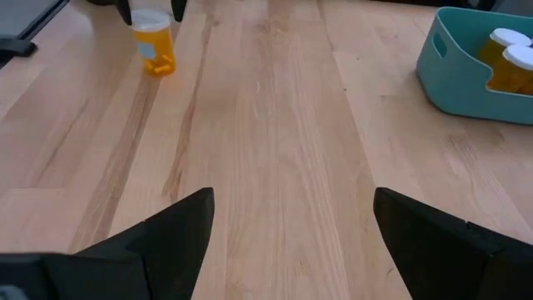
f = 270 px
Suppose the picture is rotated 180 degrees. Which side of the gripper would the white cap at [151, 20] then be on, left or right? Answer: Right.
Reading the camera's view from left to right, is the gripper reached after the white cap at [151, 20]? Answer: Yes.
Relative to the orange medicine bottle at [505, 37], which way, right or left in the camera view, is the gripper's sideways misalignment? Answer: Left.
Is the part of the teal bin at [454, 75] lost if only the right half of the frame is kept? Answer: No.
